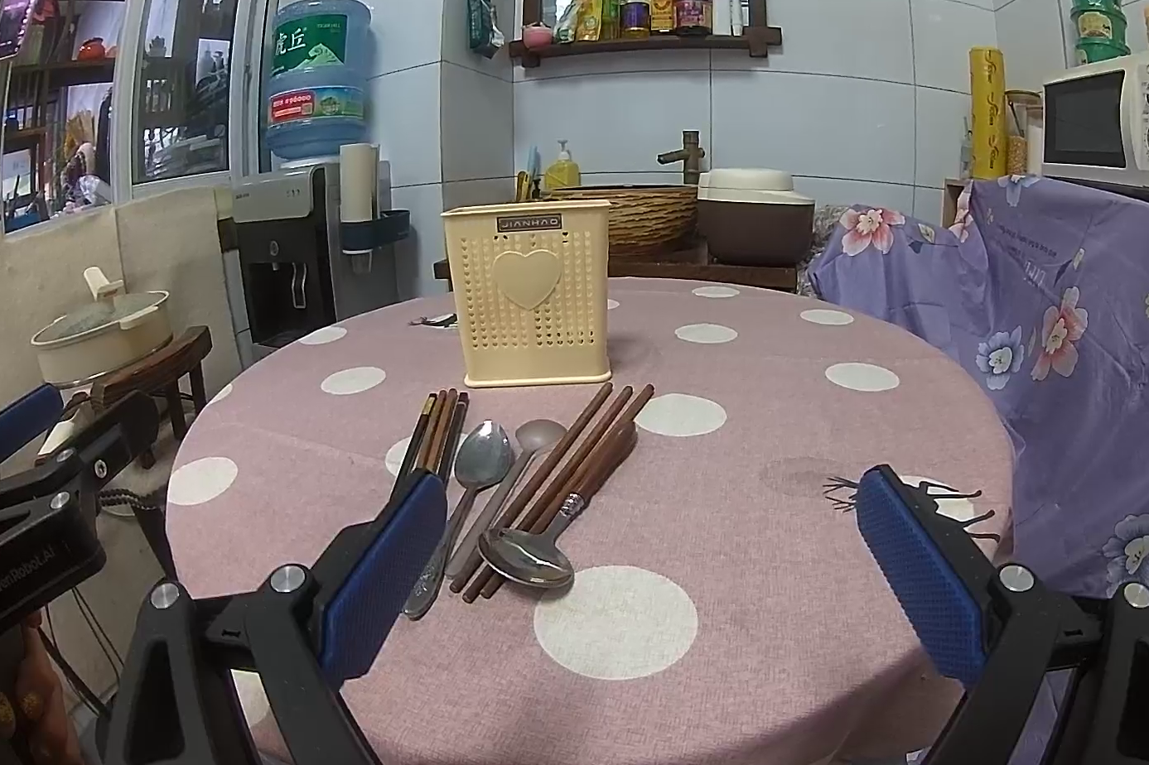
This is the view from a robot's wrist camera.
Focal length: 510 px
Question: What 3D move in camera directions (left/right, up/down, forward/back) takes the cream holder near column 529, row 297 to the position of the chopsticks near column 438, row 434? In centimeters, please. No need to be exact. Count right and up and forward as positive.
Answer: (-5, -10, -8)

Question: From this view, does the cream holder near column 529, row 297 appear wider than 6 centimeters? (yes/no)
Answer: yes

